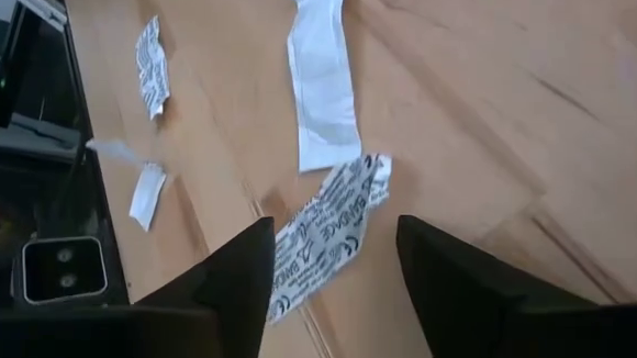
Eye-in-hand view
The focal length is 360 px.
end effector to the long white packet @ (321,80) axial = 0.05 metres
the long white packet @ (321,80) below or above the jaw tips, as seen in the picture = above
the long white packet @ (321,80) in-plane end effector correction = 0.01 metres left, 0.04 metres up
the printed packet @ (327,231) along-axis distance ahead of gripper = 0.02 metres
